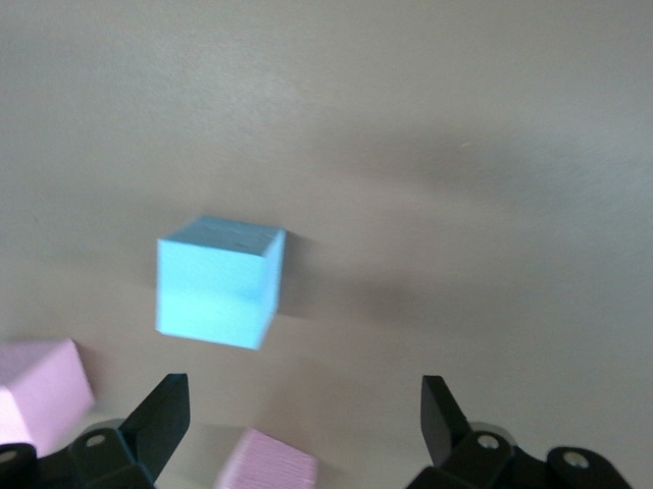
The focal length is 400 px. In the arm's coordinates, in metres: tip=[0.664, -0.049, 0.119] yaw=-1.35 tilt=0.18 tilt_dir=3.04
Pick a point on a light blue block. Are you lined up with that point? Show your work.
Light blue block: at (218, 279)
Where the gripper would land: (325, 290)
Gap right in the picture ≈ -0.055 m
Gap up in the picture ≈ 0.030 m
Picture right, in the arm's axes = (cos(yaw), sin(yaw)) = (cos(-1.35), sin(-1.35)) = (0.219, -0.976)
Picture up, in the arm's axes = (-sin(yaw), cos(yaw)) = (0.976, 0.219)
Move = gap right × picture right + gap up × picture up = -0.055 × (0.219, -0.976) + 0.030 × (0.976, 0.219) = (0.017, 0.060) m
Target = tip + move = (0.664, -0.049) + (0.017, 0.060) = (0.681, 0.011) m
Distance to move = √(0.017² + 0.060²) = 0.062 m
Lined up (within 0.02 m)? 0.062 ≥ 0.02, so no
